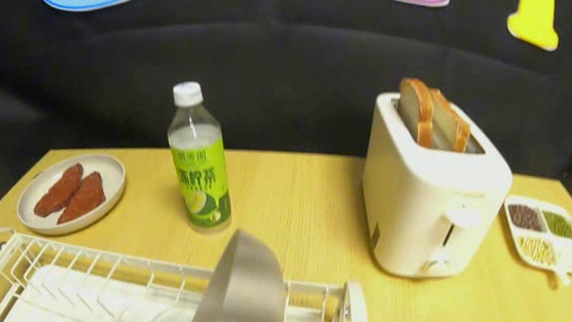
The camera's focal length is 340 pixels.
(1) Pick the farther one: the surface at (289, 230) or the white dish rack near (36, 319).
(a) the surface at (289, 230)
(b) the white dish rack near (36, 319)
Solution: a
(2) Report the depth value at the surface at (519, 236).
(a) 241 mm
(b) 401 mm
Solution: b
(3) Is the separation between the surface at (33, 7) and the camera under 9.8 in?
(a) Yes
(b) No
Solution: b
